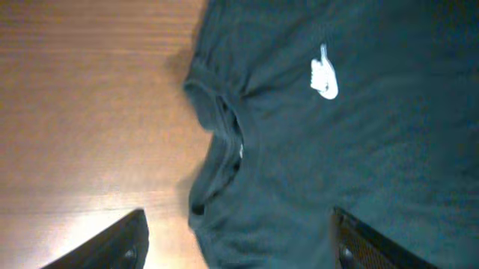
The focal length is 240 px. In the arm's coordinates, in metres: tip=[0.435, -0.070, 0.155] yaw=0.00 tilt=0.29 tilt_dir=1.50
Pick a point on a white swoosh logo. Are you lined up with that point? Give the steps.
White swoosh logo: at (324, 72)
Where the gripper would land: (236, 142)
Error right in the image ~ 0.089 m
Error up in the image ~ 0.072 m
Image right, in the arm's axes = (cos(yaw), sin(yaw)) = (cos(0.00), sin(0.00)) = (1.000, 0.000)
Image up, in the arm's axes = (-sin(yaw), cos(yaw)) = (0.000, 1.000)
Move = error right * image right + error up * image up = 0.089 * (1.000, 0.000) + 0.072 * (0.000, 1.000) = (0.089, 0.072) m
New position = tip + move = (0.435, -0.070) + (0.089, 0.072) = (0.524, 0.002) m
Distance to move = sqrt(0.089**2 + 0.072**2) = 0.114 m
Lined up (within 0.02 m)? 0.114 >= 0.02, so no
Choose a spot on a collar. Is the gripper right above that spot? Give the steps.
Collar: at (221, 142)
Where the gripper would land: (236, 142)
Error right in the image ~ -0.016 m
Error up in the image ~ -0.001 m
Image right, in the arm's axes = (cos(yaw), sin(yaw)) = (cos(0.00), sin(0.00)) = (1.000, 0.000)
Image up, in the arm's axes = (-sin(yaw), cos(yaw)) = (0.000, 1.000)
Move = error right * image right + error up * image up = -0.016 * (1.000, 0.000) + (-0.001) * (0.000, 1.000) = (-0.016, -0.001) m
New position = tip + move = (0.435, -0.070) + (-0.016, -0.001) = (0.419, -0.071) m
Distance to move = sqrt((-0.016)**2 + (-0.001)**2) = 0.016 m
Lined up (within 0.02 m)? 0.016 < 0.02, so yes
